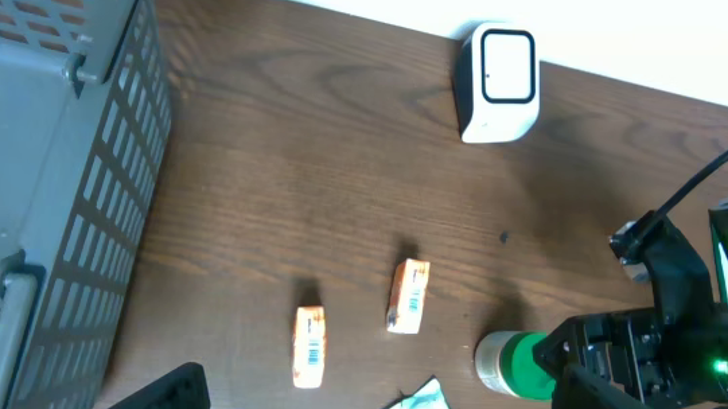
Compared with the fingertips, the green lid sits off to the side by 14.6 cm to the right.
Measured along the approach axis, the fingertips are short of the green lid by 24.5 cm.
